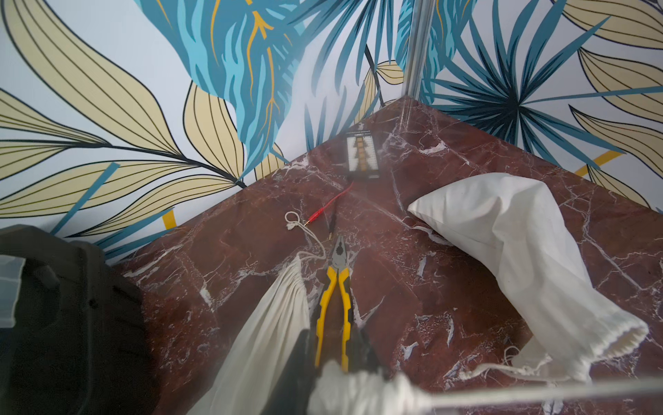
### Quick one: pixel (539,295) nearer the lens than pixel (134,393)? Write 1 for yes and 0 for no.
1

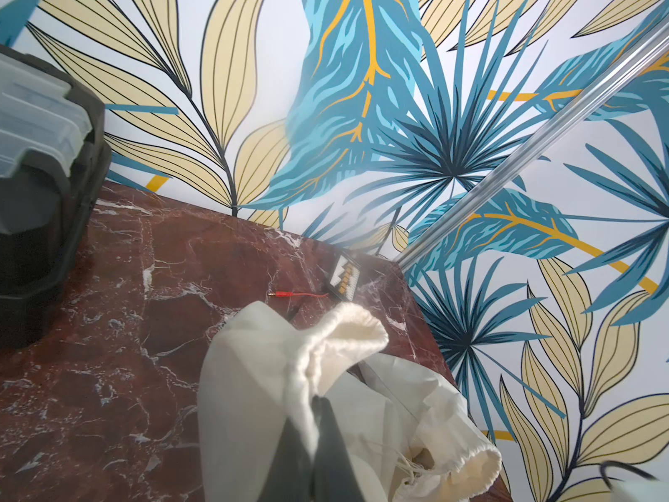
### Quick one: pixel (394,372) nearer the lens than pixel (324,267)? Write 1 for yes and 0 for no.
1

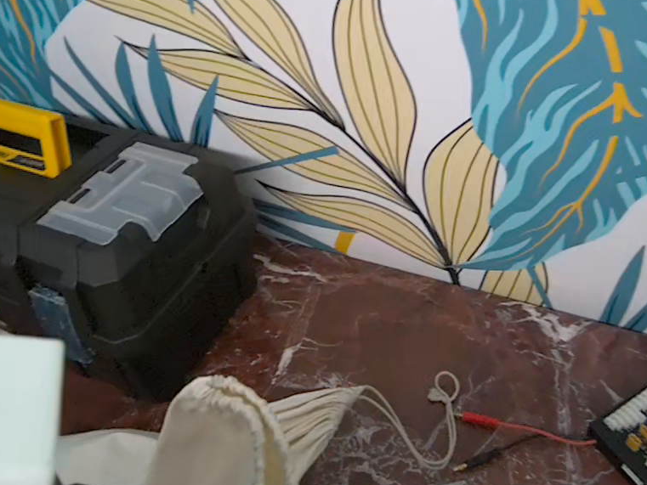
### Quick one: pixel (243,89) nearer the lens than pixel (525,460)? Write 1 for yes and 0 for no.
0

